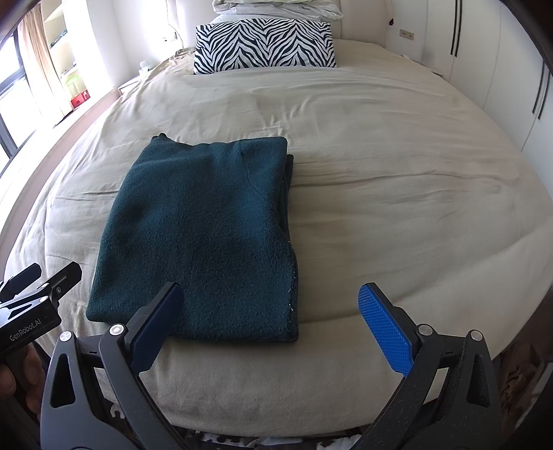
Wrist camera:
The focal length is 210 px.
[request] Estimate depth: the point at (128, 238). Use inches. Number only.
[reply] 7.0
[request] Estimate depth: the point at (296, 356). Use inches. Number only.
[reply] 6.1
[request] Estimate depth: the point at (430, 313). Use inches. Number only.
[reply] 6.7
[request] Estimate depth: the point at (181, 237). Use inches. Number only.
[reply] 7.1
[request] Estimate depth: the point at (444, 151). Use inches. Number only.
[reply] 13.8
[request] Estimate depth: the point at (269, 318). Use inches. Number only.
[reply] 5.8
